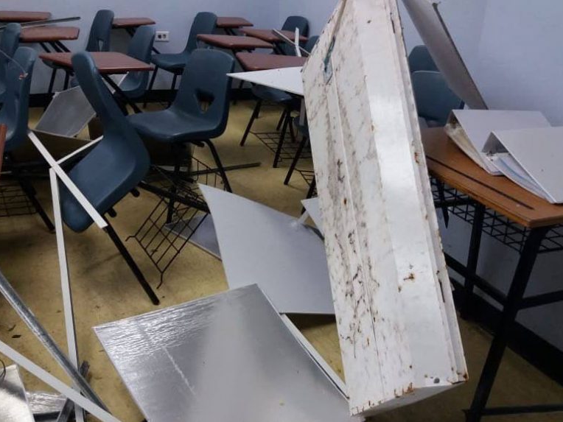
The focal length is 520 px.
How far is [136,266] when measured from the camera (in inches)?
83.2

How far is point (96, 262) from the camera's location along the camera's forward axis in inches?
94.7

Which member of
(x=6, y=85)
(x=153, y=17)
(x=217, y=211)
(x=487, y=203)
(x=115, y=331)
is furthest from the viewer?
(x=153, y=17)

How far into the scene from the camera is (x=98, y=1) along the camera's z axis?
4.97 metres

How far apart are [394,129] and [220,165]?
1974 mm

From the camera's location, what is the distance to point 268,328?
1.70 m

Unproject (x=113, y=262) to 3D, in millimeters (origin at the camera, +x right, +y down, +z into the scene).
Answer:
(-777, 238, 2416)

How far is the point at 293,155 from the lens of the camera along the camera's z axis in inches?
155

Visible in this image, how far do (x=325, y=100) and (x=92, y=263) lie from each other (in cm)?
142

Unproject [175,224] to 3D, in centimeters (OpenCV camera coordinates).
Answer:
(-55, 7, 273)

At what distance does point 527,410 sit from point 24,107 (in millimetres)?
2379

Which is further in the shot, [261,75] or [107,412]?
[261,75]

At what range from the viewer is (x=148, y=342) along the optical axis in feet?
5.32

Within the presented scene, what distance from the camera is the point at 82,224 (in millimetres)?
2084

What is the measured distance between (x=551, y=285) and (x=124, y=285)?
1665 millimetres

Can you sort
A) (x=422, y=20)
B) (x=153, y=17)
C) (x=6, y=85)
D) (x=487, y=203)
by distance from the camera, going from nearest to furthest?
(x=487, y=203) → (x=422, y=20) → (x=6, y=85) → (x=153, y=17)

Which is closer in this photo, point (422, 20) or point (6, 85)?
point (422, 20)

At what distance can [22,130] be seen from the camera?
8.23 feet

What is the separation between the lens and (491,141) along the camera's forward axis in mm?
1248

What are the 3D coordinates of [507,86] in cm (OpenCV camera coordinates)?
(80, -44, 186)

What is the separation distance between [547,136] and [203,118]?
201 cm

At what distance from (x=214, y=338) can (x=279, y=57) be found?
2.29 metres

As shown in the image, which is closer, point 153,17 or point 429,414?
point 429,414
